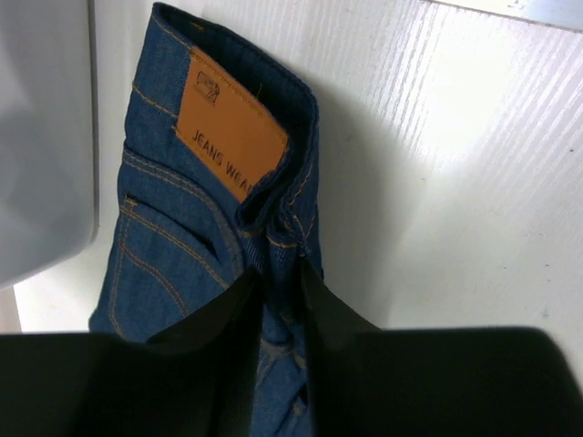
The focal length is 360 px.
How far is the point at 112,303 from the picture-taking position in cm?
31.5

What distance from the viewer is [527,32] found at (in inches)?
5.19

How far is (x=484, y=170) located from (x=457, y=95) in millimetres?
34

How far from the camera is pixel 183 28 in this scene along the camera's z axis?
20.3 cm

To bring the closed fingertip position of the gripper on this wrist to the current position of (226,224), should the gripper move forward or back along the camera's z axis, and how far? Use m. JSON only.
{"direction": "forward", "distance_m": 0.063}

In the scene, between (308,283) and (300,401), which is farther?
(300,401)

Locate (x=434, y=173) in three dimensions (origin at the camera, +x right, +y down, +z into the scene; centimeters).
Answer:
(6.5, -2.2, 16.5)

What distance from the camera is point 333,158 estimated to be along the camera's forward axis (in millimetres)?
189

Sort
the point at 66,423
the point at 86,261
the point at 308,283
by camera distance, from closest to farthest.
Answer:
the point at 66,423
the point at 308,283
the point at 86,261

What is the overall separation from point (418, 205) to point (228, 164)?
10.1cm

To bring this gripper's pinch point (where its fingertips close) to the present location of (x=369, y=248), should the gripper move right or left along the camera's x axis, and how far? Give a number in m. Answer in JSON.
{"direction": "right", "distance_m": 0.046}

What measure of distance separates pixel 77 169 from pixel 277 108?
0.634 feet

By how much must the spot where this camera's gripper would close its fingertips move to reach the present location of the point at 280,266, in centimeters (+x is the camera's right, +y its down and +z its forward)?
(0.0, -0.2, -1.2)

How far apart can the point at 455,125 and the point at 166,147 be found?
0.542 ft

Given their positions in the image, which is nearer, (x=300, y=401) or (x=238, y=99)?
(x=238, y=99)

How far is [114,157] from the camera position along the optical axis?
29.4cm

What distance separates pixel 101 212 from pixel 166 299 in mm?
122

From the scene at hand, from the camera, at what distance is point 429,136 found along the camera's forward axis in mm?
161

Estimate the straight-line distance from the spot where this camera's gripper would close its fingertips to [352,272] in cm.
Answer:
6.9

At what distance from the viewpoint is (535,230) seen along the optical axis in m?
0.150

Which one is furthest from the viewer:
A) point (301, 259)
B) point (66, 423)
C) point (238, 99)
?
point (238, 99)

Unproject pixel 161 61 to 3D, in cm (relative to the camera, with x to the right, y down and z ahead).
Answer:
(-7.5, -9.1, 20.1)

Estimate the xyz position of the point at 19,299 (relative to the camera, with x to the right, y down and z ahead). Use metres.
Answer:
(-0.412, 0.118, 0.533)

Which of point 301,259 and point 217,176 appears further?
point 217,176

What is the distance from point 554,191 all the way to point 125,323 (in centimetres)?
32.0

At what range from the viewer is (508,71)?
0.454 ft

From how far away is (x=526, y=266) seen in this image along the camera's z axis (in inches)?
6.14
